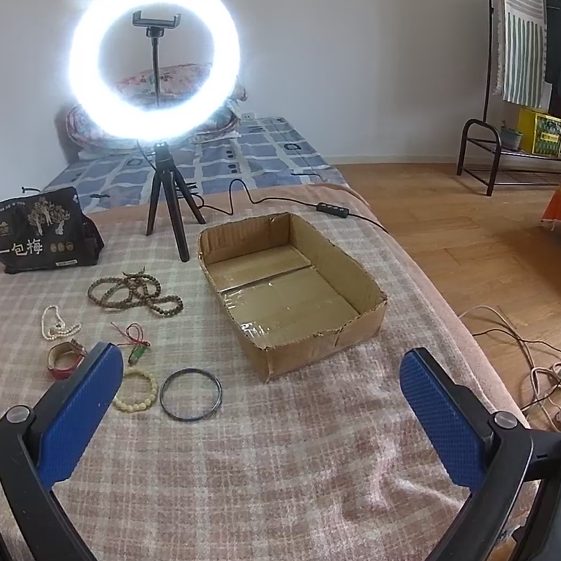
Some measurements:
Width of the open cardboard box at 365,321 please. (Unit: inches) About 7.1 inches
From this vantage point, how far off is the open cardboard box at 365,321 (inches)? About 13.7 inches
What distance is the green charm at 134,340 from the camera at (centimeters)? About 40.3 centimeters
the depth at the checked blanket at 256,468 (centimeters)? About 26.2 centimeters
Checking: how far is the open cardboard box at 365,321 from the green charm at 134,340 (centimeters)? About 28.7 centimeters
